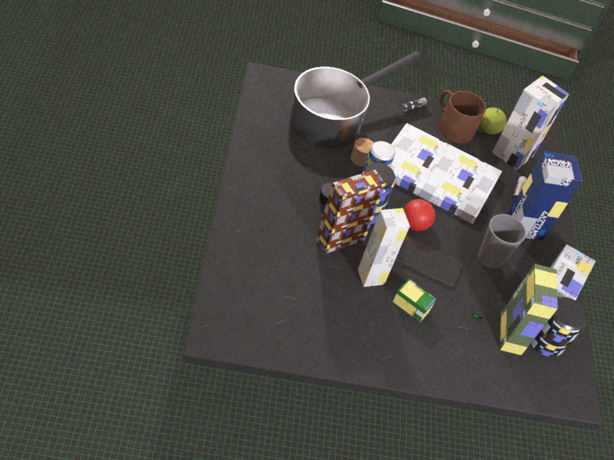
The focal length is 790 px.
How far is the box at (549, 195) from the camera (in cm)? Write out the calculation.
Physical span ≈ 9.6 cm
Edge pixels: (525, 181), (566, 205)
Apparent span = √((566 - 525)² + (205 - 181)²) = 48 px
Distance = focal length × physical span / apparent span = 790 × 9.6 / 48 = 158.0 cm
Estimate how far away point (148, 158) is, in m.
2.63
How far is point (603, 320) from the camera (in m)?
2.53
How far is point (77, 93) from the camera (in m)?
2.76
